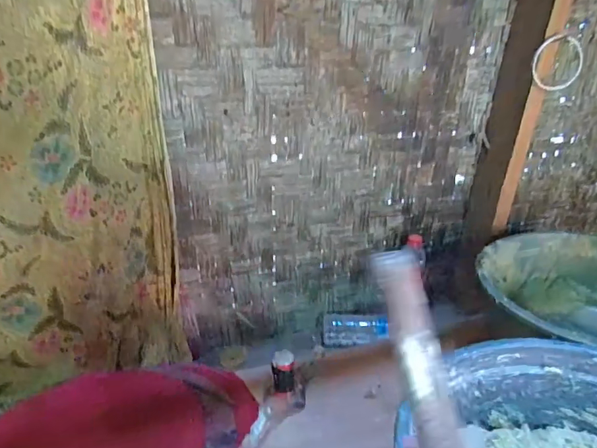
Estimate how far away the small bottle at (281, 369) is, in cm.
76.1
